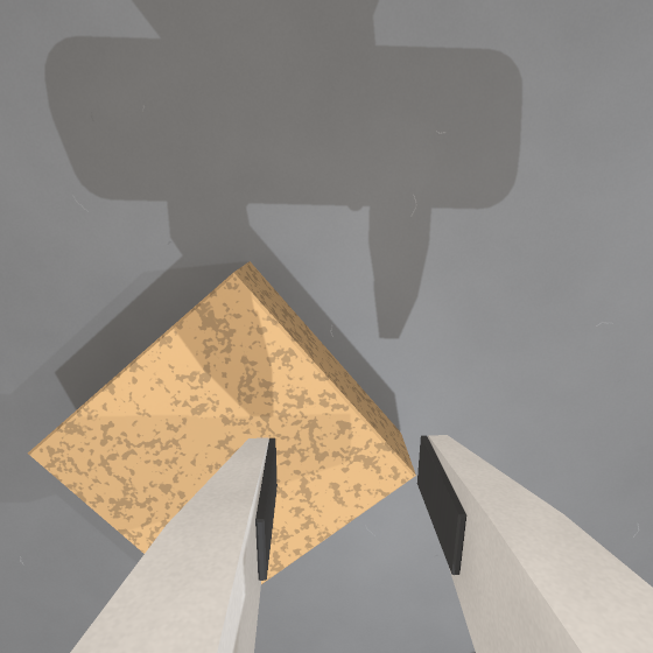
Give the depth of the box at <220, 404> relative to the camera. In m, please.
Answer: about 0.130 meters
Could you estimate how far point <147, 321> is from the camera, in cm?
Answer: about 15.3 centimeters
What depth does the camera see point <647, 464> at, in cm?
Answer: about 17.0 centimeters
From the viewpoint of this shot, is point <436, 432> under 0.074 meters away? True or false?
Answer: false
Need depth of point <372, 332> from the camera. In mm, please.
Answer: about 155 millimeters
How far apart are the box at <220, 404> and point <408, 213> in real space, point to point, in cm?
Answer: about 8.7 centimeters
